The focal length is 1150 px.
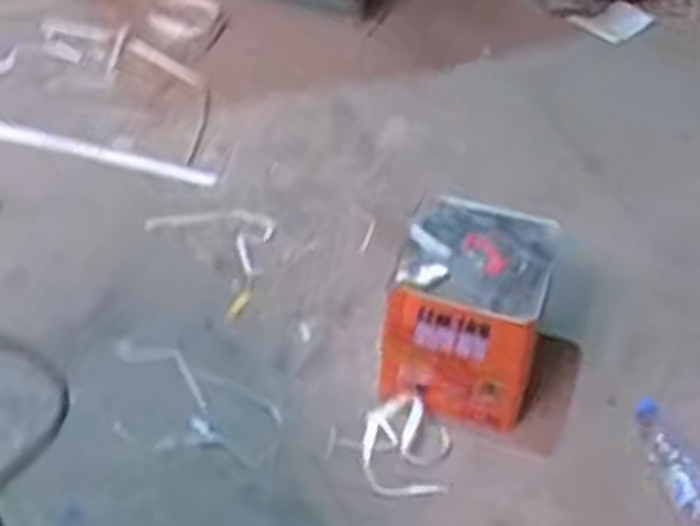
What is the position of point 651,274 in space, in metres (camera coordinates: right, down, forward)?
(0.553, 0.021, 2.098)

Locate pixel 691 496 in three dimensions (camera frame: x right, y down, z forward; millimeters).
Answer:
(492, 336, 1653)

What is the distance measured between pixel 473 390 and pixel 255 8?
46.22 inches

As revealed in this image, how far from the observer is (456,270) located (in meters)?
1.712

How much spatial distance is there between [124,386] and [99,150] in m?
0.634

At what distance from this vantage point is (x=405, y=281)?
171.0 centimetres

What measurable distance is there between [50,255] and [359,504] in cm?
76.9

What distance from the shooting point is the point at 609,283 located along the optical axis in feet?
6.783

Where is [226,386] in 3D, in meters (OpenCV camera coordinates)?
(-0.196, 0.196, 1.839)

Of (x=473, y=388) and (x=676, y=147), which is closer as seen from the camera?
(x=473, y=388)

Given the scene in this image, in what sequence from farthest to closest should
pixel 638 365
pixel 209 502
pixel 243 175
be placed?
1. pixel 243 175
2. pixel 638 365
3. pixel 209 502

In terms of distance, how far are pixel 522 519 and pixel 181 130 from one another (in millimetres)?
1053

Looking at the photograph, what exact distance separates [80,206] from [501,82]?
2.953ft

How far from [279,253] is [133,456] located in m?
0.498

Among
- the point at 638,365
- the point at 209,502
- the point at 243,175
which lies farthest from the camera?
the point at 243,175

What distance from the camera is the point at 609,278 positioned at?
207.9 cm

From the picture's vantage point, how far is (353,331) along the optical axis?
76.11 inches

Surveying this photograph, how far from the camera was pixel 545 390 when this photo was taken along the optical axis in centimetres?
187.7

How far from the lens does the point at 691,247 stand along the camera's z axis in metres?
2.183

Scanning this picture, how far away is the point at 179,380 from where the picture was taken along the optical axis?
6.022 feet

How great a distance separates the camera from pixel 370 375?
1.832 metres

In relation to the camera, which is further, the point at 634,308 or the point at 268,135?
the point at 268,135

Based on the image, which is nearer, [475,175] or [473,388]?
[473,388]
